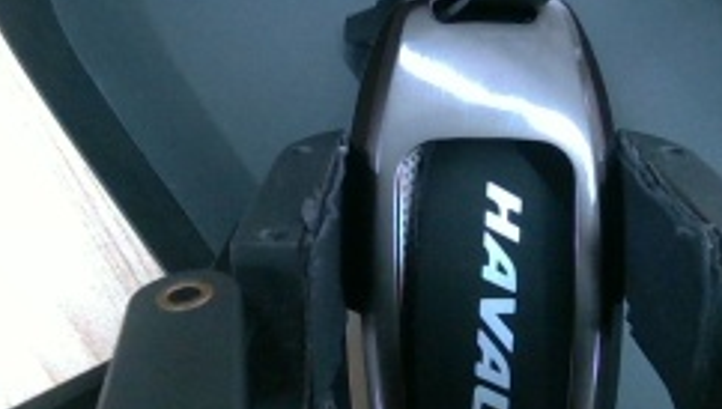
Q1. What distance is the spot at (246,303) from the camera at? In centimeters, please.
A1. 7.6 cm

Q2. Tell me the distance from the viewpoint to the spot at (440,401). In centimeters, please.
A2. 9.0 cm

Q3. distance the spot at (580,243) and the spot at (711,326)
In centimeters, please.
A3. 2.2 cm

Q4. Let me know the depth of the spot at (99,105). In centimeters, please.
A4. 15.4 cm

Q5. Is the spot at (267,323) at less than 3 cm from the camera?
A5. Nope

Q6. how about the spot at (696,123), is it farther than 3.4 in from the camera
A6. Yep

